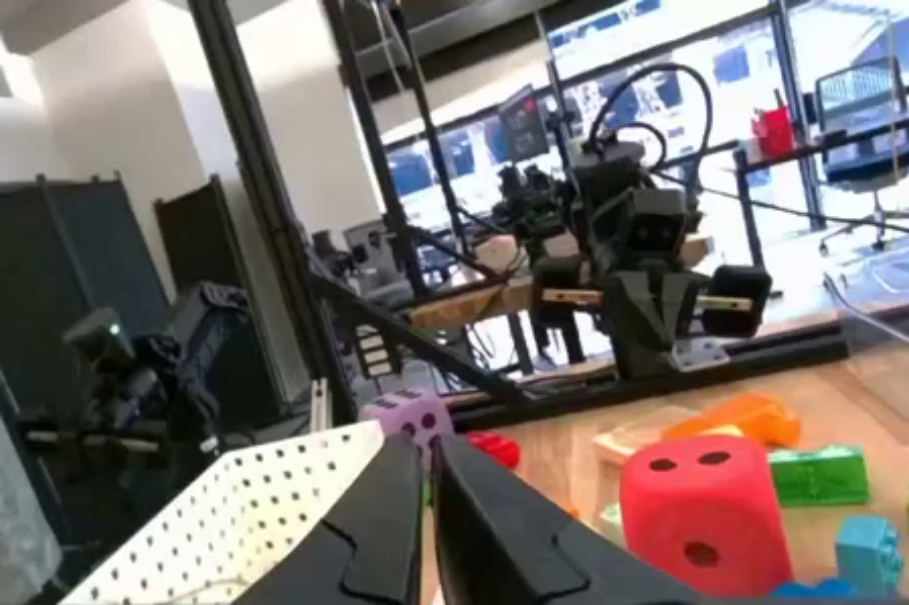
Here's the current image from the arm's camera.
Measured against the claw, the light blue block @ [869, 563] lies right.
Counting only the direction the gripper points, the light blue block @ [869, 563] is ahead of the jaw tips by 18.6 cm.
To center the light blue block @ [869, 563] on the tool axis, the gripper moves 24.8 cm right and 16.3 cm down.
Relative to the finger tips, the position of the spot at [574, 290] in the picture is higher.
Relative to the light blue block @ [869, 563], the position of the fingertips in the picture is higher.
